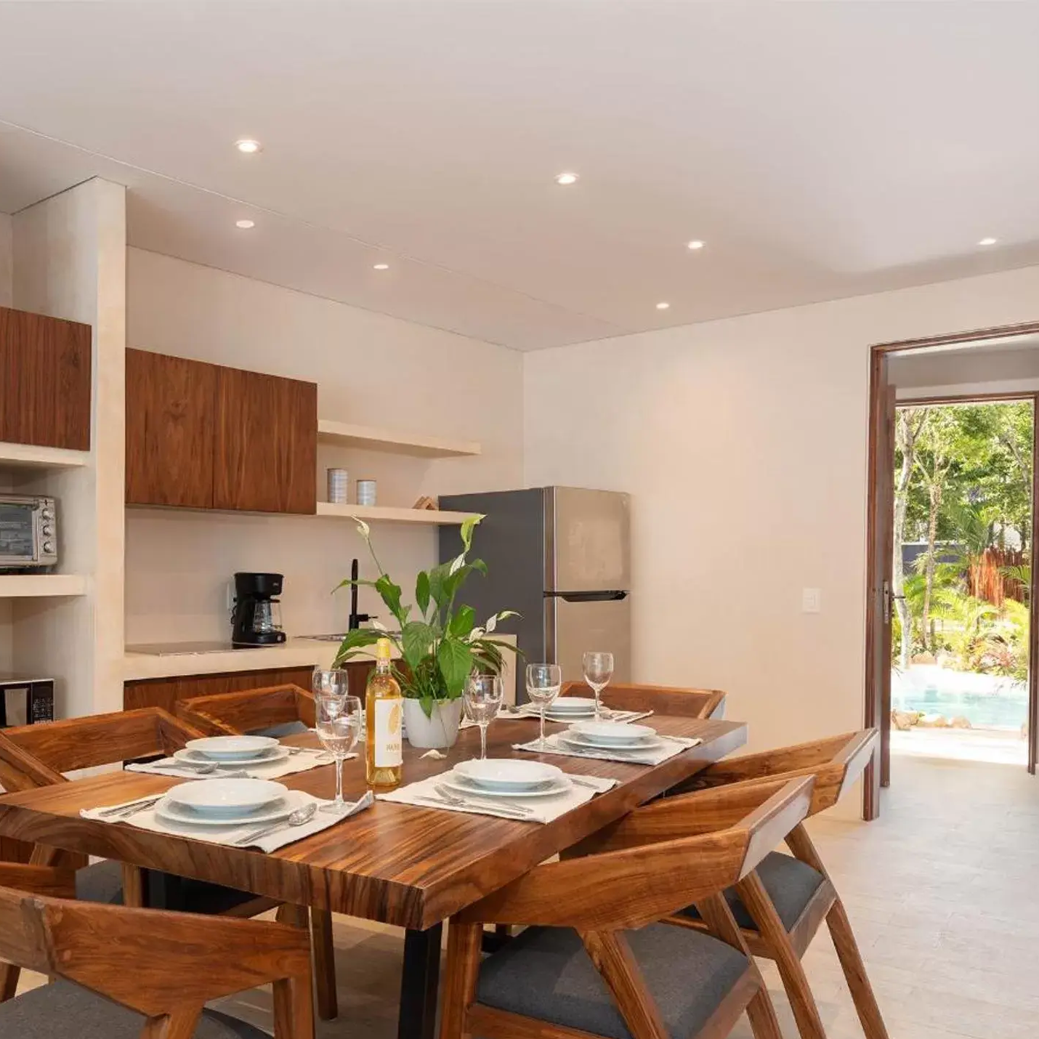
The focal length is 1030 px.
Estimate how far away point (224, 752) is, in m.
2.14
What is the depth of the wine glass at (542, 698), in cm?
229.7
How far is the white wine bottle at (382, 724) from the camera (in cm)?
194.2
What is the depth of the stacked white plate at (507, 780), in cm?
186.2
